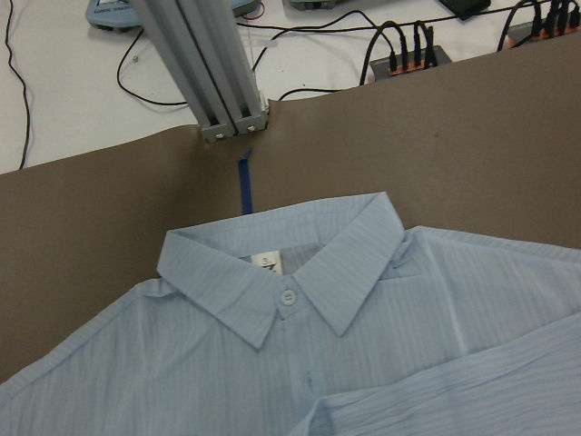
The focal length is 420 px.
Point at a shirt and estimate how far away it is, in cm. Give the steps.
Pixel: (227, 345)
Endpoints: (262, 212), (305, 416)
Span in pixels = √((305 − 262)² + (416 − 212)²) = 208 px
Physical span ≈ 17.4 cm
Distance from the camera = focal length × physical span ÷ span in pixels = 420 × 17.4 ÷ 208 = 35.1 cm
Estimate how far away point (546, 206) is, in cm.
34.6
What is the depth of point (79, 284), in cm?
39.4
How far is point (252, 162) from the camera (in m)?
0.42
